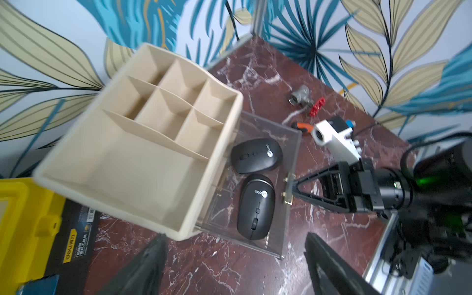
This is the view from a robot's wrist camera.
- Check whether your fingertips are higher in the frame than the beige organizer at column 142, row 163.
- No.
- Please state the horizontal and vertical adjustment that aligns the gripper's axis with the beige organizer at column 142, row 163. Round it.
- Go 13 cm left and 4 cm down.
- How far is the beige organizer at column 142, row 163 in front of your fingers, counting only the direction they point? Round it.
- The beige organizer is 13 cm ahead.
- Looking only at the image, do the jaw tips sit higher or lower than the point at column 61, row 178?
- In the image, the jaw tips appear lower than the point at column 61, row 178.
